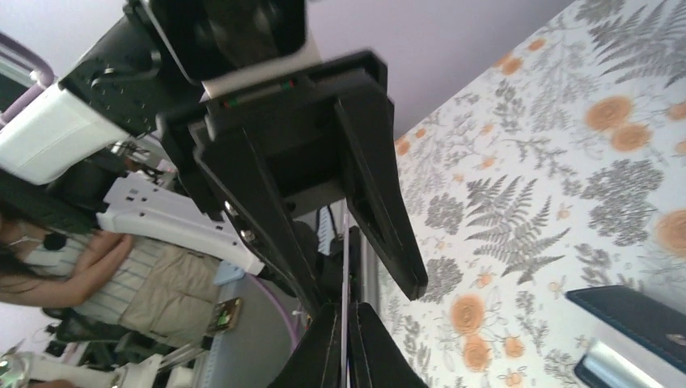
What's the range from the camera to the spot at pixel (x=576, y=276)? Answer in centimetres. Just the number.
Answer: 30.3
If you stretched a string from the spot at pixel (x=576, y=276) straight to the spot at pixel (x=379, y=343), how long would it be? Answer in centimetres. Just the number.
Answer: 31.0
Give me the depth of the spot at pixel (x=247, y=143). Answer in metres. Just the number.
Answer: 0.126
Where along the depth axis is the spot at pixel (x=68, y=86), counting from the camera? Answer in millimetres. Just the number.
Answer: 223
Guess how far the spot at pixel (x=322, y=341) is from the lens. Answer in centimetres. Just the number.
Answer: 6.9
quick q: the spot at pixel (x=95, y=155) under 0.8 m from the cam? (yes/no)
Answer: yes
